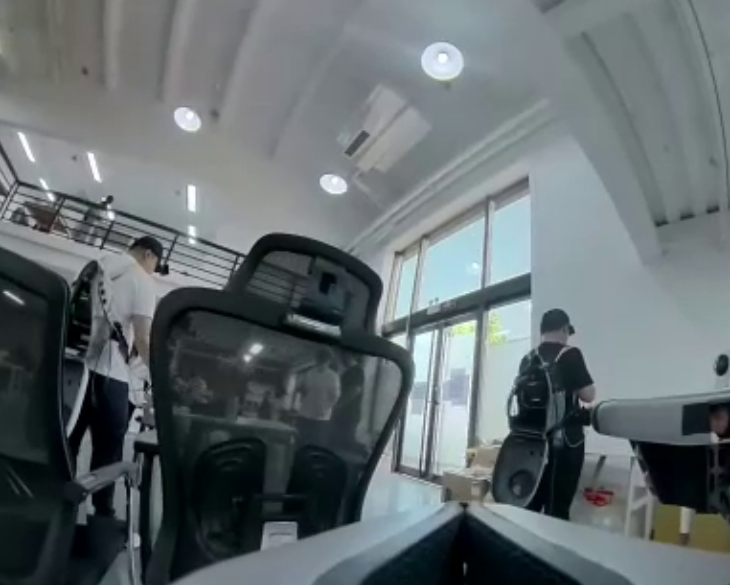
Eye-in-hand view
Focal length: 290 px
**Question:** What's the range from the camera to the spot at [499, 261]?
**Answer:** 3.71 metres.

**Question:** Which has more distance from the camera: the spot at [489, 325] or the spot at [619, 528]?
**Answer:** The spot at [489, 325].

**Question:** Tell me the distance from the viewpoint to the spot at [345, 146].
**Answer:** 4.56 metres.

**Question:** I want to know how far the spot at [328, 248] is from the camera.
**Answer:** 0.59 metres.

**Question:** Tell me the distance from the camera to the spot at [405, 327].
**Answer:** 5.03 metres.

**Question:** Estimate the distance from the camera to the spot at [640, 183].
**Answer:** 1.49 metres.

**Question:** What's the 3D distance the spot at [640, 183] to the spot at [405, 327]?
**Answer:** 4.04 metres.

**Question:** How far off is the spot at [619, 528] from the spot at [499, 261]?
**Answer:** 3.43 metres.

